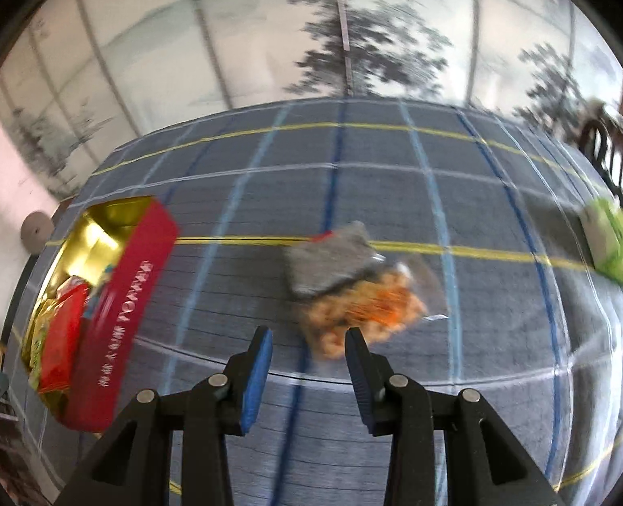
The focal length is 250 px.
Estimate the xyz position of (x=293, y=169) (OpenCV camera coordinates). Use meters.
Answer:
(-0.020, -0.095, 0.269)

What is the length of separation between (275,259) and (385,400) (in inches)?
5.81

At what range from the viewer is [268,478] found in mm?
103

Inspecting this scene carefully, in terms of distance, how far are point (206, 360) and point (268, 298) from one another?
0.215 ft

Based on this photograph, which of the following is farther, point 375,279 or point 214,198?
point 214,198

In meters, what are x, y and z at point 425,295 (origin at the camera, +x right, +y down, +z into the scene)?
(0.076, 0.028, 0.151)

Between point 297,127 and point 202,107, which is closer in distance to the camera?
point 297,127

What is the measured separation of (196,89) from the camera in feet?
2.533

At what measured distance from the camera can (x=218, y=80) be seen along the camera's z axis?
2.464 feet

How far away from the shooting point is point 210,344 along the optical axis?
0.530 ft

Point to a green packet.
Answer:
(611, 246)

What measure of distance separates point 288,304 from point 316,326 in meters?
0.035

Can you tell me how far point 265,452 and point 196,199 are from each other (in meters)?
0.263

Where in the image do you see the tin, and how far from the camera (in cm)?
[122,294], 16.0 cm

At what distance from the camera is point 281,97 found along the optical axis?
0.812 meters

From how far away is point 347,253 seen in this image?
0.530ft

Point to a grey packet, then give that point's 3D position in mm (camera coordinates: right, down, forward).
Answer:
(332, 258), at (14, 4, 160)

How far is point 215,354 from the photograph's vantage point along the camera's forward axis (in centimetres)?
15.7

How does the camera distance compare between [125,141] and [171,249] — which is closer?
[171,249]

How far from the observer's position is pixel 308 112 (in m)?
0.367
